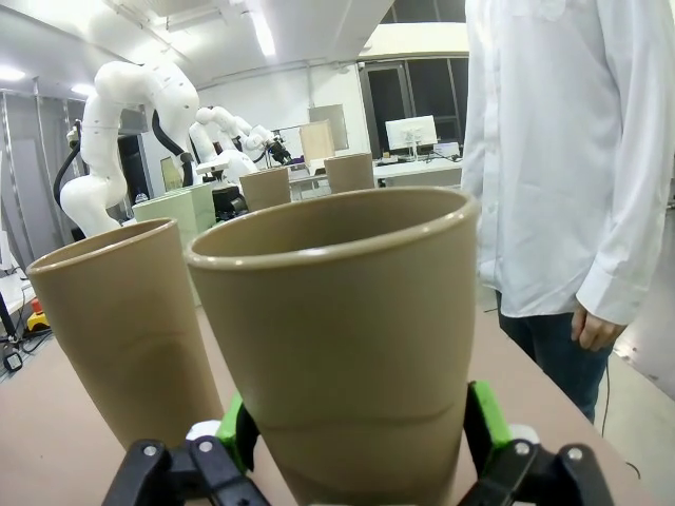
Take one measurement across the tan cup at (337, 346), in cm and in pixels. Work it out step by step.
Real span ≈ 5.9 cm
Edge pixels: (219, 346), (471, 346)
Span in pixels = 471 - 219 = 252 px
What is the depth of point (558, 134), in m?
0.427
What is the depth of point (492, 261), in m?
0.620
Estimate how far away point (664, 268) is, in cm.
205.0
